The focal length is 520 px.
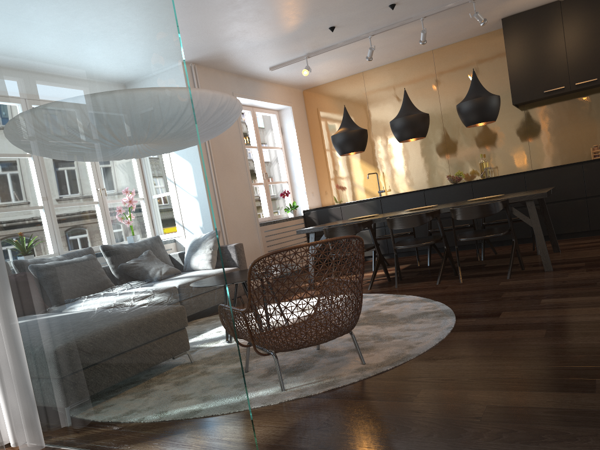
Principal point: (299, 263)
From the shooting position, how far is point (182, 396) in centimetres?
192

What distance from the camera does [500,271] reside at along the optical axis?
4872 millimetres

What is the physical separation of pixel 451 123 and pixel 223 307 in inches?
254

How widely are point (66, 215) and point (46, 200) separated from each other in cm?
13

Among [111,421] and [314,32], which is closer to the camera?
[111,421]

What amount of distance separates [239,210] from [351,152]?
1716 millimetres

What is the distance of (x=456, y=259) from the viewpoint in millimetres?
6182

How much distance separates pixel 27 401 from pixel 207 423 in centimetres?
89

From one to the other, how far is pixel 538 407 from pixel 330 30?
16.3 ft

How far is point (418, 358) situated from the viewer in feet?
9.02

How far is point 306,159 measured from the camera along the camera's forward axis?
27.1ft

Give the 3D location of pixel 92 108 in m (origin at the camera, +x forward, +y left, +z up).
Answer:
(1.89, 0.76, 0.57)

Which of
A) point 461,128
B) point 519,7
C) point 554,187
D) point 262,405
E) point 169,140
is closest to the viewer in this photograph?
point 169,140

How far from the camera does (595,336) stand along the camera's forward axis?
2606 millimetres

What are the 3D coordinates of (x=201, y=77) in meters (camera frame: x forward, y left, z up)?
(6.23, 1.18, 2.25)

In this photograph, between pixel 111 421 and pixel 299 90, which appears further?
pixel 299 90

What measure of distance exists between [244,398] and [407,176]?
6514mm

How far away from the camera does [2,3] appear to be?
204 cm

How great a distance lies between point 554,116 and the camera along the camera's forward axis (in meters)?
6.70

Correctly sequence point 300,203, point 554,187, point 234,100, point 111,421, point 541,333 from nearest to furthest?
point 111,421 < point 541,333 < point 234,100 < point 554,187 < point 300,203

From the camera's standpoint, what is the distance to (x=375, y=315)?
12.8 feet

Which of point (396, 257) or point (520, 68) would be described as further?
point (520, 68)

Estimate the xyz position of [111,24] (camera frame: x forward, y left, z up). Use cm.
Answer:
(178, 65, 82)
